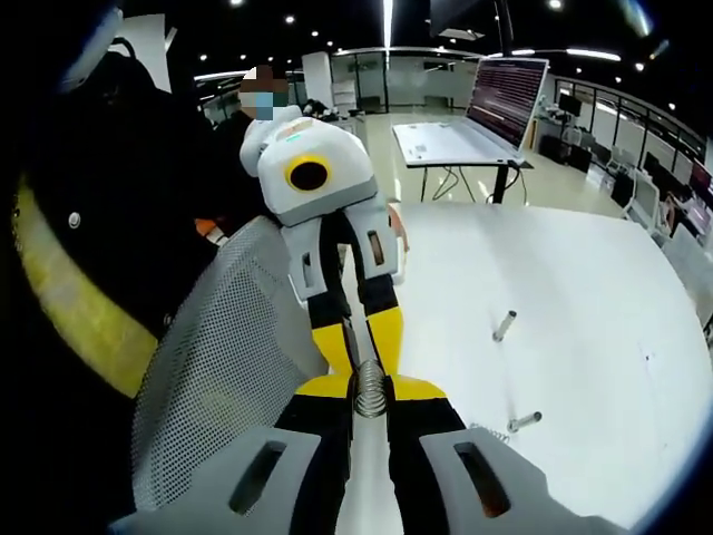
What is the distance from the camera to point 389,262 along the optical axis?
151 millimetres

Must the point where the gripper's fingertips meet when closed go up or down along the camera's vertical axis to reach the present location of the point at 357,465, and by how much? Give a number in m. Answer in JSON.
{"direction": "down", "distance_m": 0.147}

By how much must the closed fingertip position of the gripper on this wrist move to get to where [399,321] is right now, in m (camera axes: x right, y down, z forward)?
(0.016, -0.032, 0.011)

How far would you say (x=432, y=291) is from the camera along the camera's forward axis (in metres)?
0.353

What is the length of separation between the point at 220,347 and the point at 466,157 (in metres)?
0.501

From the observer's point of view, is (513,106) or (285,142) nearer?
(285,142)

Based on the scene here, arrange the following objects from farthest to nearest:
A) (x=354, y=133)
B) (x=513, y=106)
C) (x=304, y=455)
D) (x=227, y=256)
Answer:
(x=354, y=133) > (x=513, y=106) > (x=227, y=256) > (x=304, y=455)

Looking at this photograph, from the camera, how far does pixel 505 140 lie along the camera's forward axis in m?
0.399

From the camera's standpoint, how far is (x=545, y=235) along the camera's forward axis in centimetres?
42.3

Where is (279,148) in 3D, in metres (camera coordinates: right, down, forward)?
(-0.051, -0.072, 0.118)

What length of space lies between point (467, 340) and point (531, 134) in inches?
200.04

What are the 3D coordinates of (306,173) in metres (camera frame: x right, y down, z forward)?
(-0.035, -0.058, 0.128)

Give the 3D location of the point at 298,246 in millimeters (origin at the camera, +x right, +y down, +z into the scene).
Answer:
(-50, -18, 169)

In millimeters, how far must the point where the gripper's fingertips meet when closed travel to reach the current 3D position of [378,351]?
17

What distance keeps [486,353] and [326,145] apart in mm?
295

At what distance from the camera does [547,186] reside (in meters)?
2.333

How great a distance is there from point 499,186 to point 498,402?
2.069ft

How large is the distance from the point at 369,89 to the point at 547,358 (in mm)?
6390

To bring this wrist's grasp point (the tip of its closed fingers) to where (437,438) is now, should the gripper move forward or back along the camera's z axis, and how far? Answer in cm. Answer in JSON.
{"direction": "back", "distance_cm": 7.1}

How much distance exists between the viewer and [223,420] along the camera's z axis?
16.3cm

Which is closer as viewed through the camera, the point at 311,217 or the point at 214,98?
the point at 311,217

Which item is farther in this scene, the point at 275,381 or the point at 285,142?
the point at 275,381

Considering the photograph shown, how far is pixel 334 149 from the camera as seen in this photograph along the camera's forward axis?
12.3 cm

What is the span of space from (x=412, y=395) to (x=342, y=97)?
21.929ft

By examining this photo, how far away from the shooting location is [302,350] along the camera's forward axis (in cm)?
28.1

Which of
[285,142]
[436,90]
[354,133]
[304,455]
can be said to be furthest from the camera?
[436,90]

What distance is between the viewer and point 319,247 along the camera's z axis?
0.165 meters
